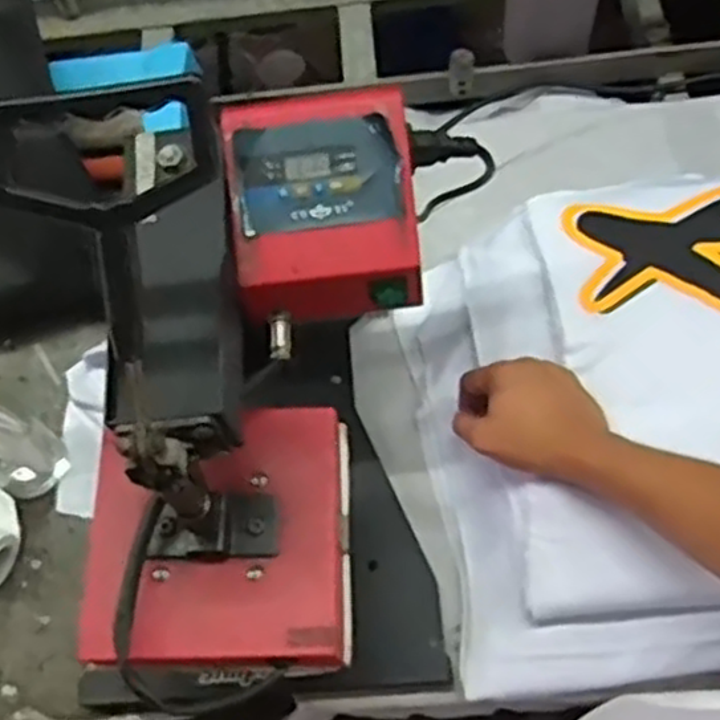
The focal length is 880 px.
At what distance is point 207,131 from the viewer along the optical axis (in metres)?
0.408

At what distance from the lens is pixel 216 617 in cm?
54.4

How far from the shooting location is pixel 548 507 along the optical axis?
2.202 ft

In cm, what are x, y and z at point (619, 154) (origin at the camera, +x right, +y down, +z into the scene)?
(26.2, -21.1, 90.1)

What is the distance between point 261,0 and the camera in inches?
41.28

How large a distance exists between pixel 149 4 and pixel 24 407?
1.737ft

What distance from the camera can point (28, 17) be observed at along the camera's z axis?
2.733 ft

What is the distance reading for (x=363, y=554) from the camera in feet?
2.377

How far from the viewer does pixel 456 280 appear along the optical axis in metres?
0.821

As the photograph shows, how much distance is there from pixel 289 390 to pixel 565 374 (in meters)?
0.240

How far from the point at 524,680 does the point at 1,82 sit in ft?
2.356

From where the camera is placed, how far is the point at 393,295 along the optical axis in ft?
1.921

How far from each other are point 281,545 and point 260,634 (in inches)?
2.18

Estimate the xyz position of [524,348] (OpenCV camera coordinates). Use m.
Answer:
(0.136, -0.012, 0.746)

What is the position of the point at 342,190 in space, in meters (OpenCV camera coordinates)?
(-0.012, -0.111, 0.563)

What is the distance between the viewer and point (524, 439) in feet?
2.159
